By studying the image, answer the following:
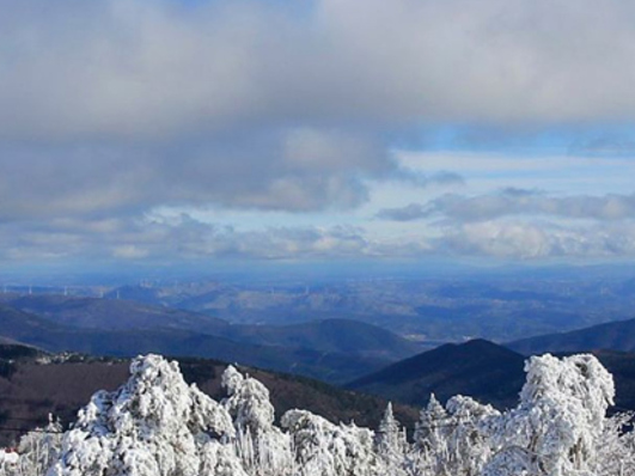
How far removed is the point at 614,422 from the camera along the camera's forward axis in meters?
29.3

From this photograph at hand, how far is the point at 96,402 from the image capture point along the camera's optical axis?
28004 mm

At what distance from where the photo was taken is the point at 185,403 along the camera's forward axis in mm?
28237

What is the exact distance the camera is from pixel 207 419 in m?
29.6

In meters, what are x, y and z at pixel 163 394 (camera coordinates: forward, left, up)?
(27.46, 3.81, -3.86)

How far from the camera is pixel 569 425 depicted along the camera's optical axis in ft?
77.9

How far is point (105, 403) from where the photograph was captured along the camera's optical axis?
92.7 ft

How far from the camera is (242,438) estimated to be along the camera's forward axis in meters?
34.3

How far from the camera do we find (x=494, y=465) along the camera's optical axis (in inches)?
966

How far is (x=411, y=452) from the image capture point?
4447 centimetres
